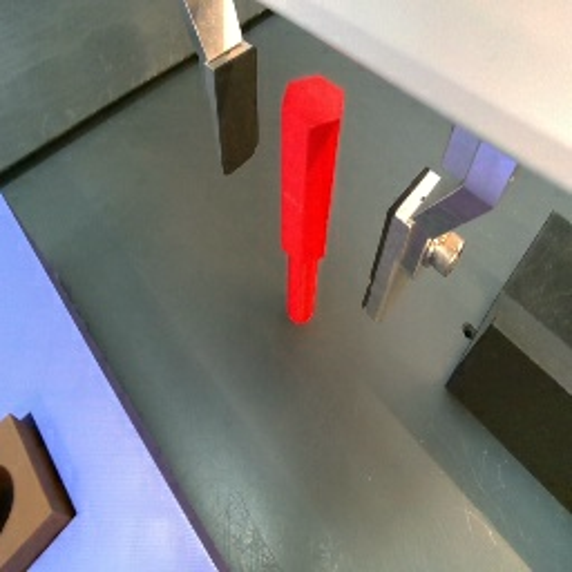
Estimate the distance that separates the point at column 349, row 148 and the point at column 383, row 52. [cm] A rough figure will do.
19 cm
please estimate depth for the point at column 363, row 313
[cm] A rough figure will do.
20 cm
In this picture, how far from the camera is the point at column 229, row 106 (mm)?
146 mm
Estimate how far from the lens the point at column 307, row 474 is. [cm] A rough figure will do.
16 cm
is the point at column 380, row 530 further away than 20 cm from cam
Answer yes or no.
No
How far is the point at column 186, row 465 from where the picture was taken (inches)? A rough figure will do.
6 in
